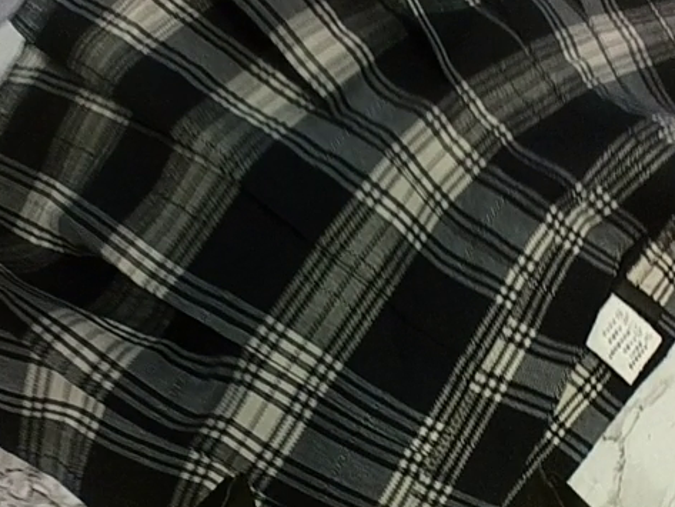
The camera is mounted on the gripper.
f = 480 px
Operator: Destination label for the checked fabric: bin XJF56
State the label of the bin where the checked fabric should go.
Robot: XJF56
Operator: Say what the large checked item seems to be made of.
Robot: It seems to be made of soft woven fabric.
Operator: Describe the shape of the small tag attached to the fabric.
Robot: Roughly rectangular
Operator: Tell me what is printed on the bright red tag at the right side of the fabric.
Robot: The tag is white, not red.
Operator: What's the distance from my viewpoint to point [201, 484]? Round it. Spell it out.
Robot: seven inches
